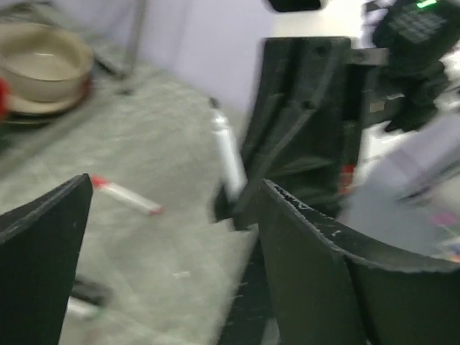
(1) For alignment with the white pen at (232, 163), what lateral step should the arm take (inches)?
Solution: My estimate is 1.1 in right.
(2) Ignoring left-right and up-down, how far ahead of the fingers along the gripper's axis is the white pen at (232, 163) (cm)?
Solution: Approx. 2.3 cm.
